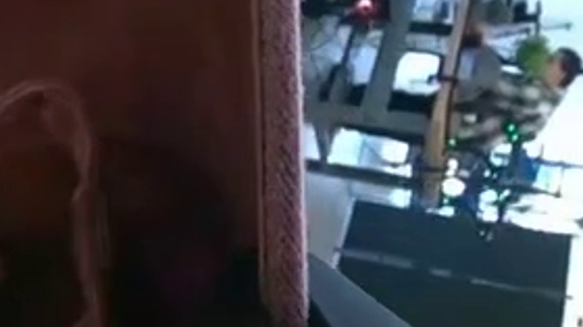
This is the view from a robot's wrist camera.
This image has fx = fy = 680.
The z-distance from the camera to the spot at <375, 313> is 8.3 centimeters.
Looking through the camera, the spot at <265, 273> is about 8.6 centimeters away.
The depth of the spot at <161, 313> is 13.0 centimeters.
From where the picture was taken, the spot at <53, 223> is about 13.2 centimeters away.
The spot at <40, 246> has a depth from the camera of 13.1 centimeters.
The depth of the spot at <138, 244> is 13.5 centimeters.
